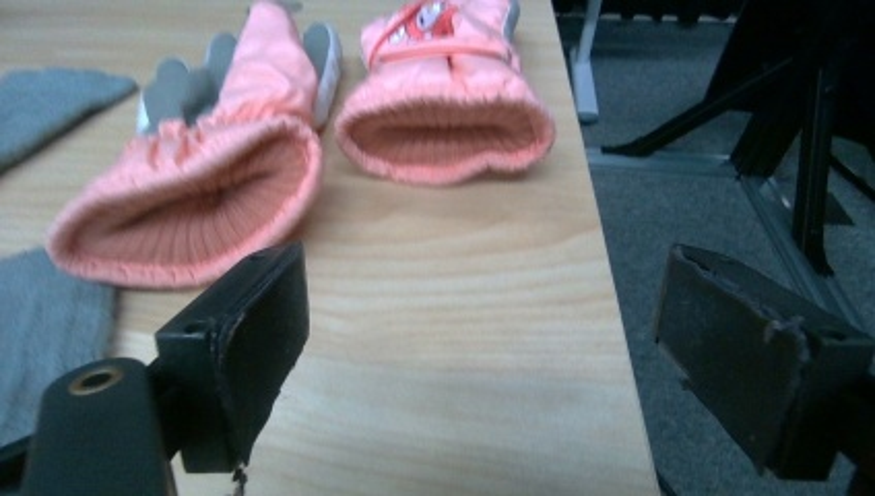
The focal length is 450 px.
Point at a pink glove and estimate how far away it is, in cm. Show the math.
Pixel: (444, 118)
Edge pixels: (355, 91), (531, 91)
Size in the image = 531 - 355 = 176 px
Actual size ~ 7.7 cm
Depth = focal length * actual size / size in the image = 450 * 7.7 / 176 = 19.7 cm
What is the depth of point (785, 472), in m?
0.065
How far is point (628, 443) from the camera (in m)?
0.137
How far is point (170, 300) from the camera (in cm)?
17.7
